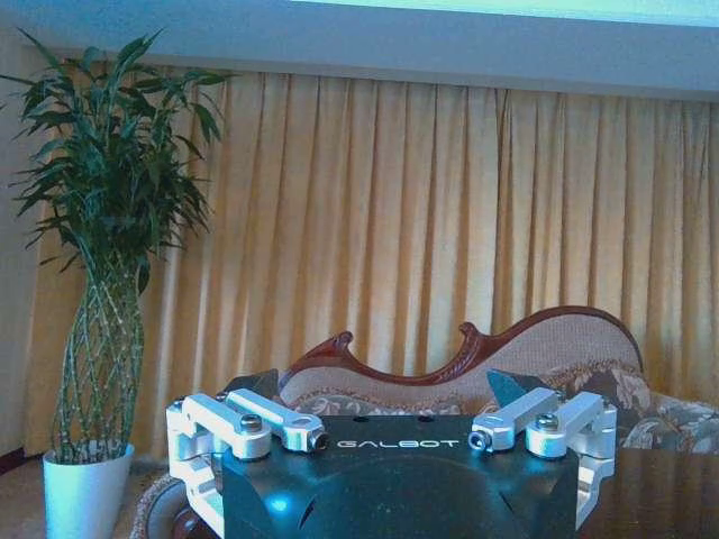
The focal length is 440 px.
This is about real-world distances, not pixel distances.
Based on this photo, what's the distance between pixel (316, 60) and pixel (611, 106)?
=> 1.79 m
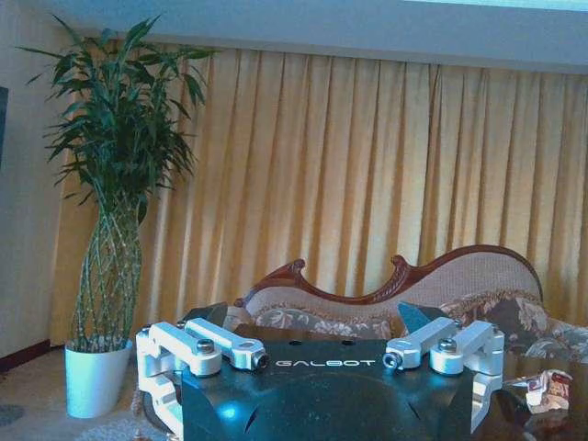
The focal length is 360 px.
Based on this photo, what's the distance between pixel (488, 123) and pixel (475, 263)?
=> 1.19 m
